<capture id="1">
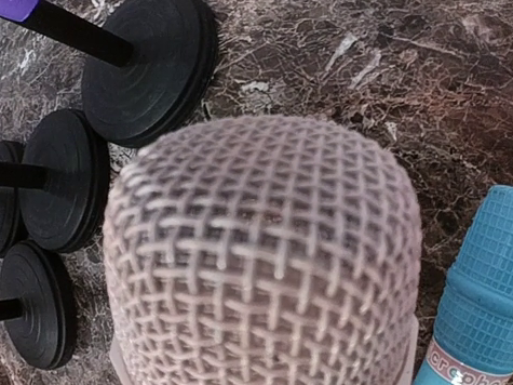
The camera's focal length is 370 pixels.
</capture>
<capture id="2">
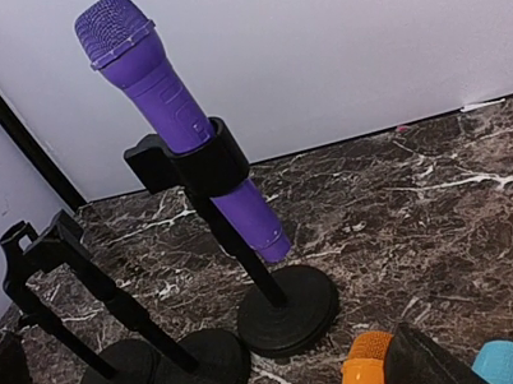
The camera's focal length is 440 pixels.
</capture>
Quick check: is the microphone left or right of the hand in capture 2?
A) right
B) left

B) left

